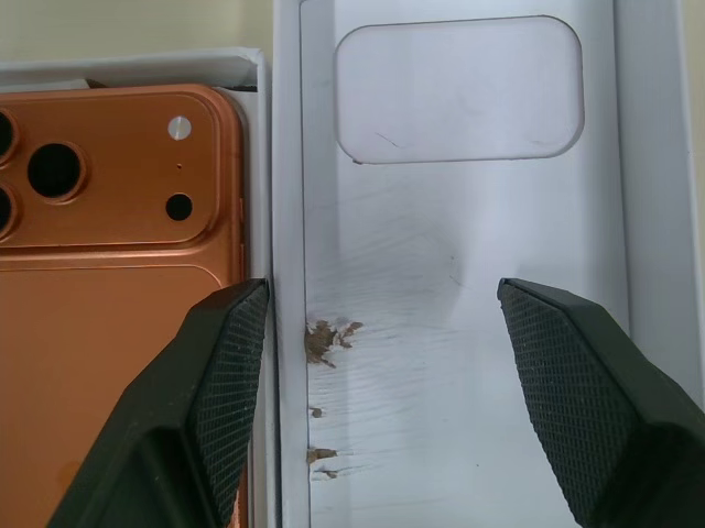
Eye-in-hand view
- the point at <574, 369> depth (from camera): 70 mm.
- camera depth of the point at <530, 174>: 113 mm.
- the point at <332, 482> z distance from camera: 114 mm.
